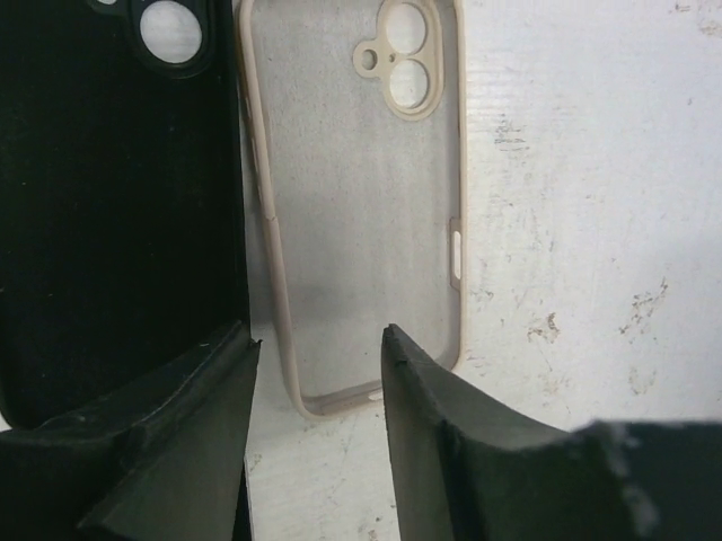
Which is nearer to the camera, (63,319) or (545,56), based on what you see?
(63,319)

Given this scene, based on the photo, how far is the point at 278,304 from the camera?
175mm

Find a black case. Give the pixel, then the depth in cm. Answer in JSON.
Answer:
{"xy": [81, 203], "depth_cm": 13.5}

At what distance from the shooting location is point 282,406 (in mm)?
188

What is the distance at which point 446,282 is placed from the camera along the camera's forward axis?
207 millimetres

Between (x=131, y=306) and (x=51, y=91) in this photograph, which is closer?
(x=51, y=91)

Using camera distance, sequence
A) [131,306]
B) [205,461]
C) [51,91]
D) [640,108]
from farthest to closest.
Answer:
[640,108]
[131,306]
[51,91]
[205,461]

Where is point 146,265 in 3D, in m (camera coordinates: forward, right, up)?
(0.147, -0.067, 0.002)

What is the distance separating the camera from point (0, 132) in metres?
0.122

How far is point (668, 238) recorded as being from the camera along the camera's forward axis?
26.3 centimetres

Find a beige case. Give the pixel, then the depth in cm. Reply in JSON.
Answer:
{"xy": [359, 203], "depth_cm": 17.9}

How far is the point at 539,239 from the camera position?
0.733ft

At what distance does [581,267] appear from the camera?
9.45 inches

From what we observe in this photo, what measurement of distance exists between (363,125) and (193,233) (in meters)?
0.069

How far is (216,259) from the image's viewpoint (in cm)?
15.7

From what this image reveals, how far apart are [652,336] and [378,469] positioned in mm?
175

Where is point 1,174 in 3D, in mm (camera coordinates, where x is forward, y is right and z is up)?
(124, -97, 26)

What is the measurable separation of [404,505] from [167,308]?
96 mm

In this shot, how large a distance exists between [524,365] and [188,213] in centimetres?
17.4
